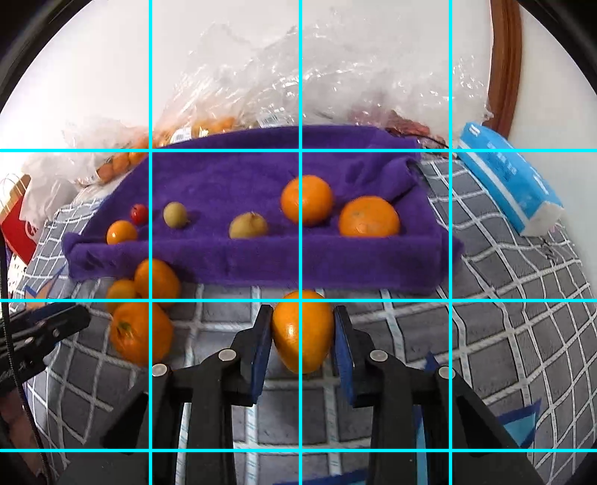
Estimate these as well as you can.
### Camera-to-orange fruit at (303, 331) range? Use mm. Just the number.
96

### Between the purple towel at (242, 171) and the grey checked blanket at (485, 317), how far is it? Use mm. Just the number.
275

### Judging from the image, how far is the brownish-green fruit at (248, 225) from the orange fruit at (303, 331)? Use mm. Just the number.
90

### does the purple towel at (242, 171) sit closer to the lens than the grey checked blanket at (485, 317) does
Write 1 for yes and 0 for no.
0

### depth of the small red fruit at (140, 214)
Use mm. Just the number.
195

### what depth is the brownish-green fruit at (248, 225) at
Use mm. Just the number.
158

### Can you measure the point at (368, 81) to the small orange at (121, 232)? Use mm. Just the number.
323

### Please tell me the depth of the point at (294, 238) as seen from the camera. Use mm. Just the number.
133

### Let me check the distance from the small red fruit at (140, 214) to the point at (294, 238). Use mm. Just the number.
180

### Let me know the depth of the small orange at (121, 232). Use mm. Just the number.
164

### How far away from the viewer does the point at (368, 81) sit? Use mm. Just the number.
220

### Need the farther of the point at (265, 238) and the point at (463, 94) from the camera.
point at (463, 94)

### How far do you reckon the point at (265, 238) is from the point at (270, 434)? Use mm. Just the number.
112

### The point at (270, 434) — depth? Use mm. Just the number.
92

